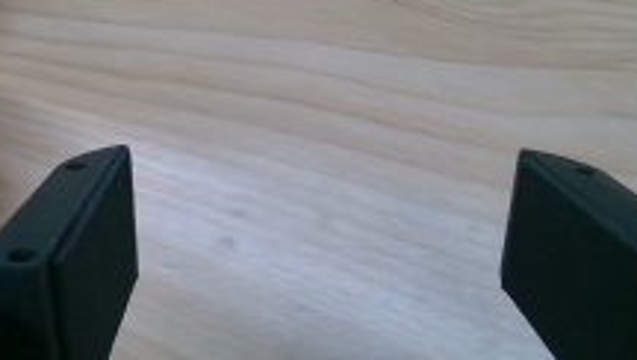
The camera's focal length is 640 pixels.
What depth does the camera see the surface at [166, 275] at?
13.6 centimetres
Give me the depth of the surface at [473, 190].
14.9 centimetres
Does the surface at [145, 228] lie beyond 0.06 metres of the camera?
Yes
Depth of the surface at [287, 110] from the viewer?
16.1 centimetres
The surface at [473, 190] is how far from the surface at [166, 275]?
7.1 centimetres
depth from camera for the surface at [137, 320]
13.1 centimetres
